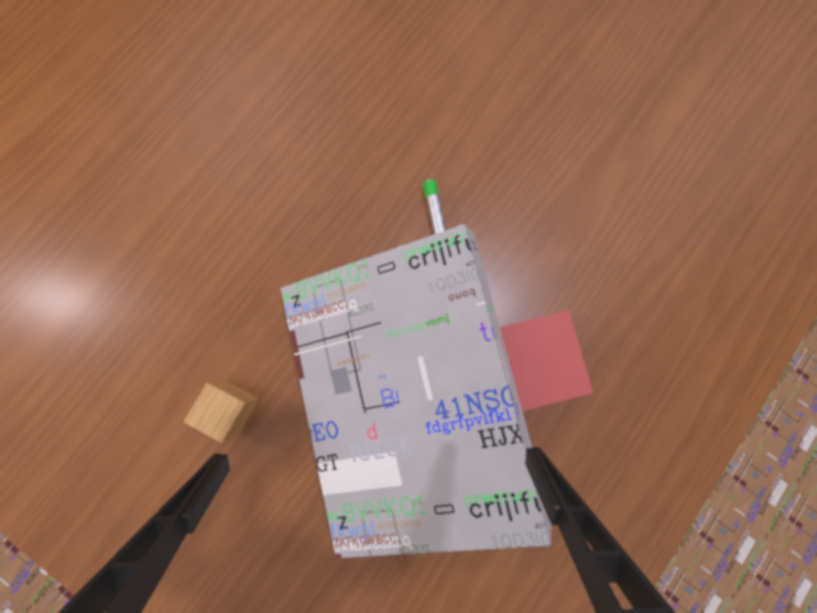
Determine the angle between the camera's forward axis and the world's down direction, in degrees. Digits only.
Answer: 8
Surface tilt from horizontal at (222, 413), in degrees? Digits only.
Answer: 0
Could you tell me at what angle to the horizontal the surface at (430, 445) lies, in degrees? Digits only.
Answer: 24
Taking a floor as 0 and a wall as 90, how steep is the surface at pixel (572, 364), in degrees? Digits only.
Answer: 0
